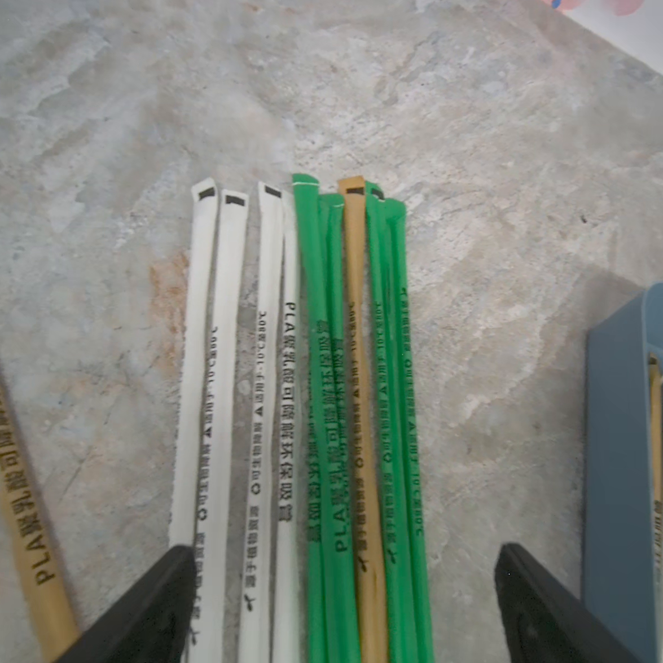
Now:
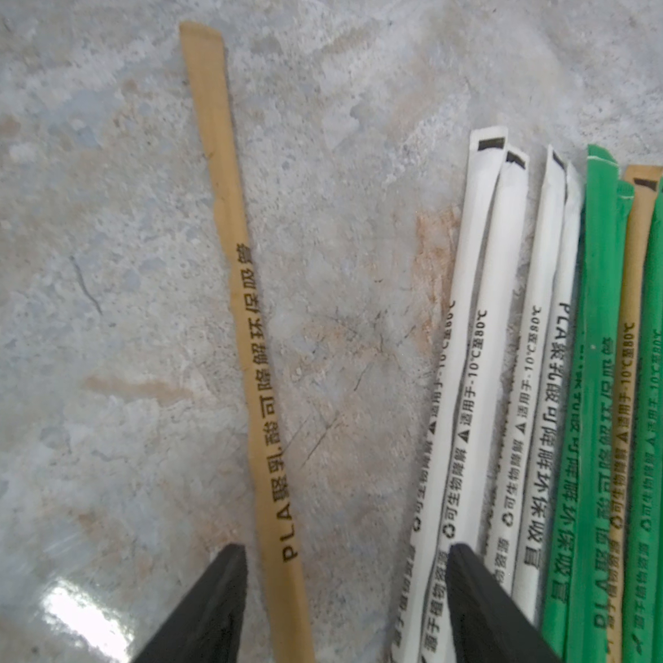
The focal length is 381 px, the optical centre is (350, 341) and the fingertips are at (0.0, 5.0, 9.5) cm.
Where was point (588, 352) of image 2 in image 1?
[311, 335]
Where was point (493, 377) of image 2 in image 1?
[227, 378]
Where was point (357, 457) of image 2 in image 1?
[114, 478]
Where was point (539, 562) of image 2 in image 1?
[289, 515]
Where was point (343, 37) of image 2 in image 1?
[62, 140]
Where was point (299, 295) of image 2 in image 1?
[41, 359]
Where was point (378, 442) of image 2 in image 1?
[133, 461]
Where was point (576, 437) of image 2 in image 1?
[311, 405]
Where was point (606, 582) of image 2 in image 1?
[346, 513]
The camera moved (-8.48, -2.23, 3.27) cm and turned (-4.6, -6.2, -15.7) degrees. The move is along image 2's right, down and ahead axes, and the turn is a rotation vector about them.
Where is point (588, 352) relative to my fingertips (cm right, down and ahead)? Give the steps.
Same point in image 1: (311, 335)
Lens distortion: small
Without the rotation = (311, 335) rotated by (4.6, 6.2, 15.7) degrees = (359, 300)
Shift in x = 359 − 588 = -229 px
Pixels from centre = 359 − 350 = 9 px
Depth = (focal length × move right − pixels from centre × move ahead) / shift = (381 × (-8.48) − 9 × 3.27) / (-229) = (-3230.88 − 29.43) / (-229) = -3260.31 / (-229) = 14.2 cm
Right of the camera = (x − centre x) × depth / focal length = (588 − 350) × 14.2 / 381 = 8.9 cm
Down from the camera = (y − centre y) × depth / focal length = (352 − 341) × 14.2 / 381 = 0.4 cm
From the fingertips = (right, down, depth) − fingertips = (8.9, 0.4, 14.2) − (0.0, 5.0, 9.5) = (8.9, -4.6, 4.7) cm
If I closed now, would that point be between the fingertips? no
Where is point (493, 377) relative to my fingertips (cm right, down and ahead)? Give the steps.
Same point in image 1: (227, 378)
Lens distortion: small
Without the rotation = (227, 378) rotated by (4.6, 6.2, 15.7) degrees = (270, 319)
Shift in x = 270 − 493 = -223 px
Pixels from centre = 270 − 350 = -80 px
Depth = (focal length × move right − pixels from centre × move ahead) / shift = (381 × (-8.48) − (-80) × 3.27) / (-223) = (-3230.88 − (-261.6)) / (-223) = -2969.28 / (-223) = 13.3 cm
Right of the camera = (x − centre x) × depth / focal length = (493 − 350) × 13.3 / 381 = 5.0 cm
Down from the camera = (y − centre y) × depth / focal length = (377 − 341) × 13.3 / 381 = 1.3 cm
From the fingertips = (right, down, depth) − fingertips = (5.0, 1.3, 13.3) − (0.0, 5.0, 9.5) = (5.0, -3.7, 3.8) cm
If I closed now, would that point be between the fingertips? no
